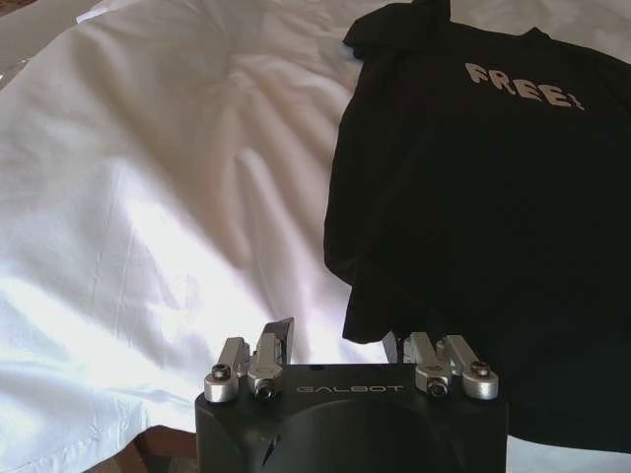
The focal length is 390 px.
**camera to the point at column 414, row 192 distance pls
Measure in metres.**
approximately 0.303 metres

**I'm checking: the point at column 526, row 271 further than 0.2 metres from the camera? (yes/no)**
yes

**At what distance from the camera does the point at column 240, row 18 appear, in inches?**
approximately 20.2 inches

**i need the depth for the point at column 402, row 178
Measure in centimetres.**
approximately 31.1 centimetres

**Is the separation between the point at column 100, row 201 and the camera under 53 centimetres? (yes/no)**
yes

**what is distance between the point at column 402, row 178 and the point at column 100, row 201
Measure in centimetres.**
approximately 21.5 centimetres

